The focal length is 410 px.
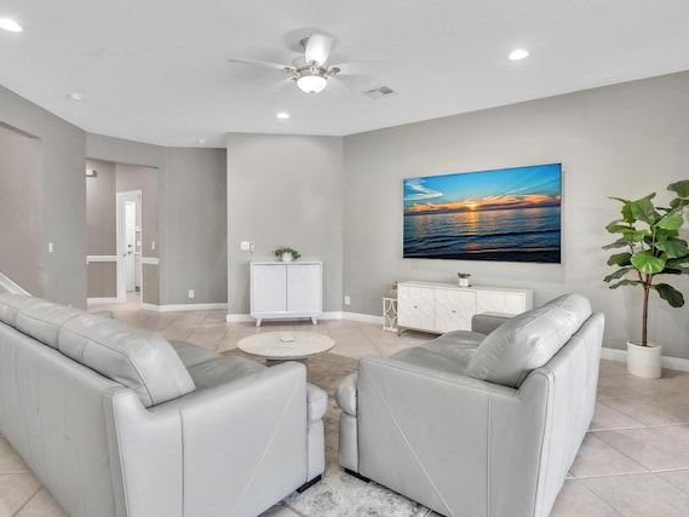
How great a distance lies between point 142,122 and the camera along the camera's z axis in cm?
516

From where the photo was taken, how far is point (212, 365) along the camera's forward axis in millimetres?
2173

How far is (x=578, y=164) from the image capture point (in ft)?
13.6

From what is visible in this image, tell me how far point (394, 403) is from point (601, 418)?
1770mm

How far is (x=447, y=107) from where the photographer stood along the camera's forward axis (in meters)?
4.57

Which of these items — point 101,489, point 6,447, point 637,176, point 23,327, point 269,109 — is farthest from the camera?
point 269,109

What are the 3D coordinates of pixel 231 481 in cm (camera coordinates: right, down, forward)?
(-41, 82, 151)

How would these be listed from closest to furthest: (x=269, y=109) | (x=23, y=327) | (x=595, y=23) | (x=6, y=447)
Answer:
(x=23, y=327)
(x=6, y=447)
(x=595, y=23)
(x=269, y=109)

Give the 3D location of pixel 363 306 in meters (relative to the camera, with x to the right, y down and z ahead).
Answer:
(0.27, 0.67, 5.74)

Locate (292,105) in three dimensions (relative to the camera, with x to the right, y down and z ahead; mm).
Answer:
(-570, -1671, 4508)

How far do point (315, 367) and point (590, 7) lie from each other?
331 centimetres

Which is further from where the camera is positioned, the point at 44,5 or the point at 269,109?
the point at 269,109

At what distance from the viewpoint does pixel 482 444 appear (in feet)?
5.01

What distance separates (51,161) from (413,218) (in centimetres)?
440

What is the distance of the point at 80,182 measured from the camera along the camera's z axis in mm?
5443

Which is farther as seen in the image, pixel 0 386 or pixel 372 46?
pixel 372 46

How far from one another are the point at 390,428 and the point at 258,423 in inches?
22.9

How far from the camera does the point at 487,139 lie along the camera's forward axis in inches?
184

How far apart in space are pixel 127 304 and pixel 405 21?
6846 millimetres

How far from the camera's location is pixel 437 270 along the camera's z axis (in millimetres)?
5106

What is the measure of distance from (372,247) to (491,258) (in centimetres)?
159

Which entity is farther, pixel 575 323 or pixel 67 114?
pixel 67 114

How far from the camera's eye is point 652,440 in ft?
7.89
